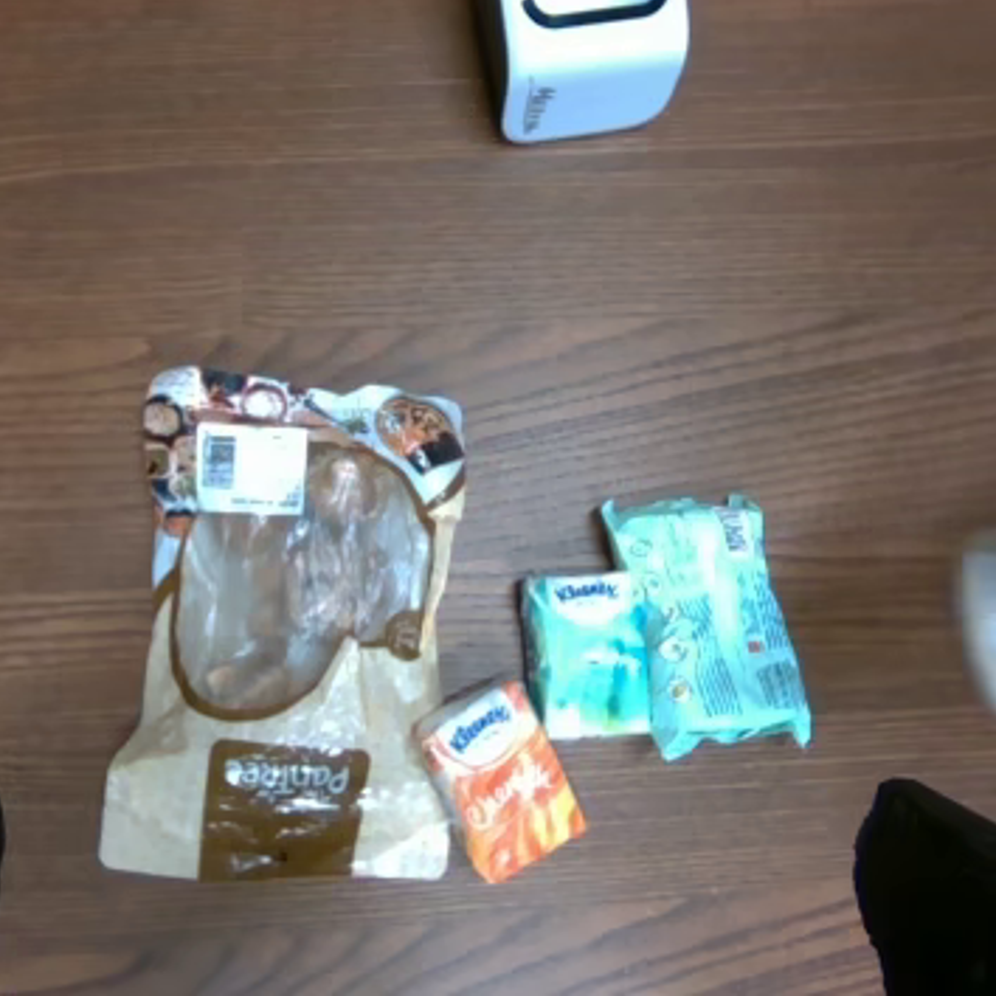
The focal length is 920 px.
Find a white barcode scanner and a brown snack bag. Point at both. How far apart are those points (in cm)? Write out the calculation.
White barcode scanner: at (586, 40), depth: about 42.0 cm
Brown snack bag: at (268, 775), depth: about 39.6 cm
Gap across the image: about 36.0 cm
Depth gap = 42.0 - 39.6 = 2.4 cm
Total distance = sqrt(gap across the image^2 + depth gap^2) = sqrt(36.0^2 + 2.4^2) = 36.1 cm
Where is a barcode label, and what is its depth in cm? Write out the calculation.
Position in the image: (249, 457)
Opposite edges: (198, 468), (305, 468)
Size in pixels = 305 - 198 = 107 px
Actual size: about 4.7 cm
Distance = focal length * actual size / size in pixels = 920 * 4.7 / 107 = 40.4 cm
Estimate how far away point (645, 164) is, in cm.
48.1
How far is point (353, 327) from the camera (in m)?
0.457
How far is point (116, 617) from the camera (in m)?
0.428
